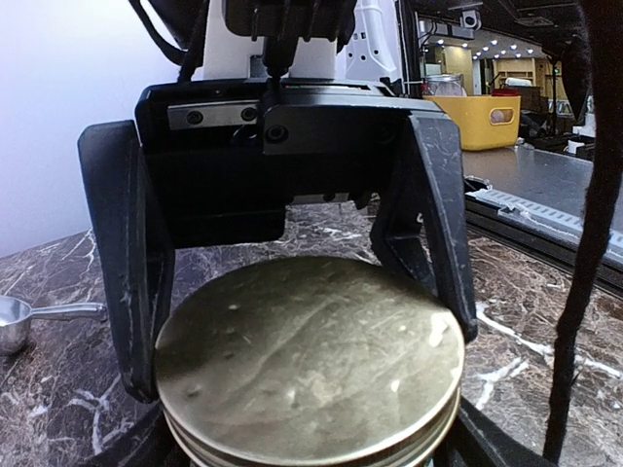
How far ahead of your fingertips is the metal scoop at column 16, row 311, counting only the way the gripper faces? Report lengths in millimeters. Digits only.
91
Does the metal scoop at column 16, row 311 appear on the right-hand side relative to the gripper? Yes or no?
No
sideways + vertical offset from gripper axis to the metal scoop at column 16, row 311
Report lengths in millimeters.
237 left, then 50 down
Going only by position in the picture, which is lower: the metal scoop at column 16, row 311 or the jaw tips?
The jaw tips
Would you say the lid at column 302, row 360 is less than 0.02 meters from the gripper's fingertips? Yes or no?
No
